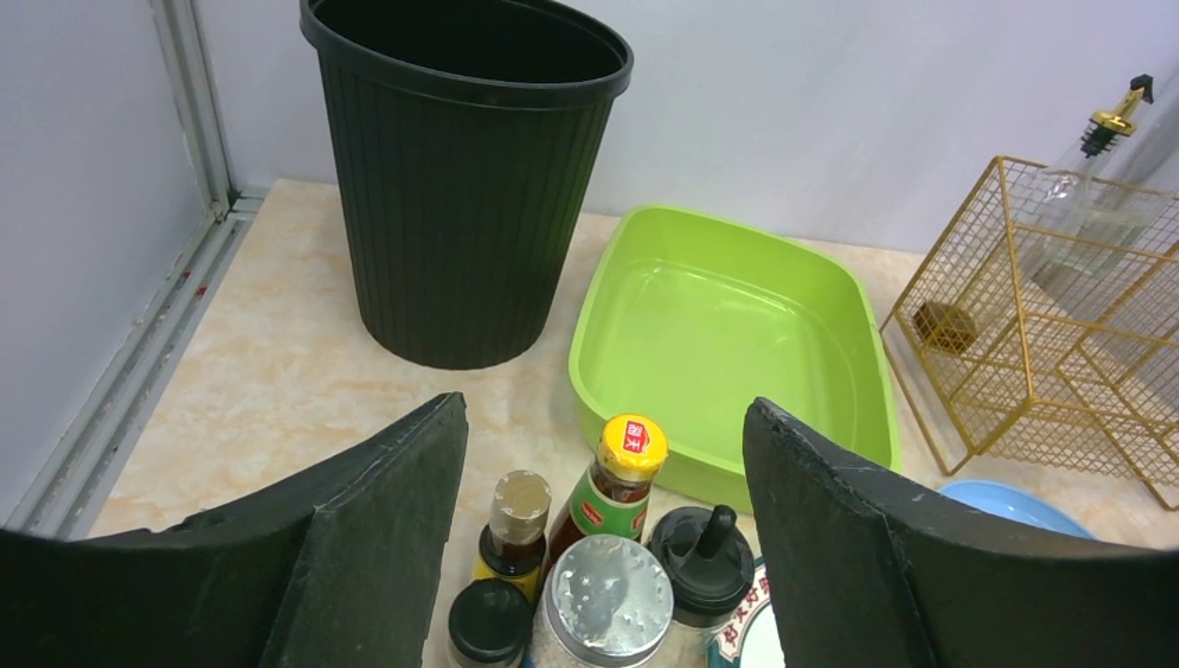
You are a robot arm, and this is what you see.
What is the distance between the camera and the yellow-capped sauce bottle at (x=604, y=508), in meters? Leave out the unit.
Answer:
0.297
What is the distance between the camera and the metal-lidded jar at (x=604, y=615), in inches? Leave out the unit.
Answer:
10.3
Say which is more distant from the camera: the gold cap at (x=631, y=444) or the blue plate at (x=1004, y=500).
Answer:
blue plate
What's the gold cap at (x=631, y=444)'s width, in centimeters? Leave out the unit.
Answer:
3.1
